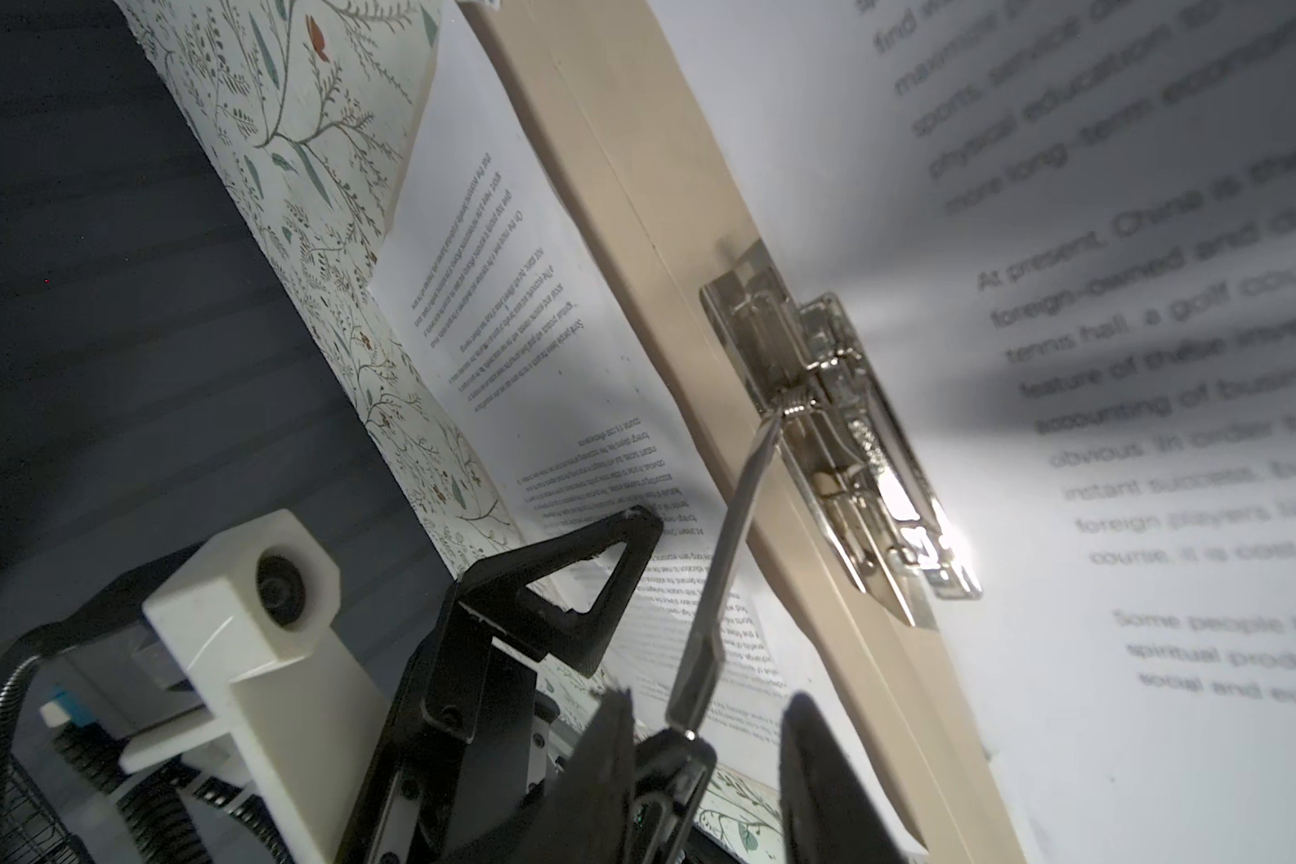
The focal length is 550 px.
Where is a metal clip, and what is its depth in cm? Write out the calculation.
Position in the image: (794, 347)
Edges: (744, 254), (927, 598)
Size in the image = √((927 − 744)² + (598 − 254)²) = 390 px
True size ≈ 9.0 cm
Distance = focal length × true size / size in the image = 550 × 9.0 / 390 = 12.7 cm
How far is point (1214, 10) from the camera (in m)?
0.066
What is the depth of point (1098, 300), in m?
0.085
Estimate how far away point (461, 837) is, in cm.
16.0
